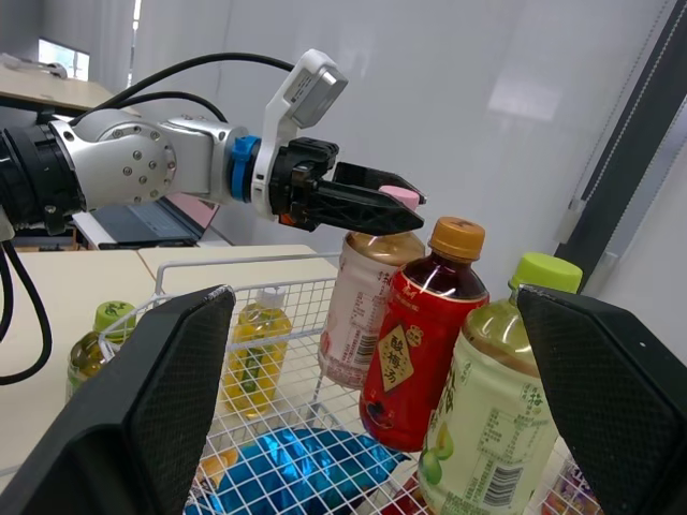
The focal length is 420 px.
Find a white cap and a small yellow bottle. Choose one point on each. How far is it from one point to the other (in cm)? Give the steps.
White cap: at (273, 295), depth ≈ 45.2 cm
Small yellow bottle: at (253, 367), depth ≈ 45.4 cm
Difference across the image ≈ 8.1 cm
Depth difference = 45.4 − 45.2 = 0.2 cm
Total distance = √(difference across the image² + depth difference²) = √(8.1² + 0.2²) = 8.1 cm
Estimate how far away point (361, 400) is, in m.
0.342
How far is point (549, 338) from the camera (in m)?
0.090
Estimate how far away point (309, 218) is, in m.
0.310
